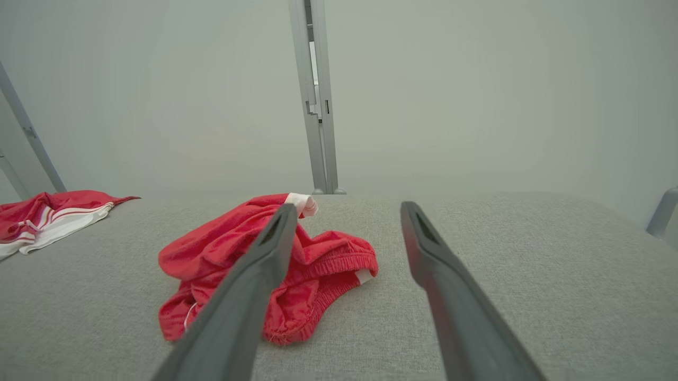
- Distance from the spot at (480, 100) to the garment at pixel (212, 254)? Tell me briefly.
- Somewhere around 68.1cm.
- Depth comparison between the garment at pixel (212, 254) and the spot at (554, 228): which is farther? Tell me briefly.
- The spot at (554, 228).
- camera-to-spot at (103, 175) minus camera-to-spot at (480, 100)? Tell me briefly.
- The spot at (103, 175) sits 25.2cm further back.
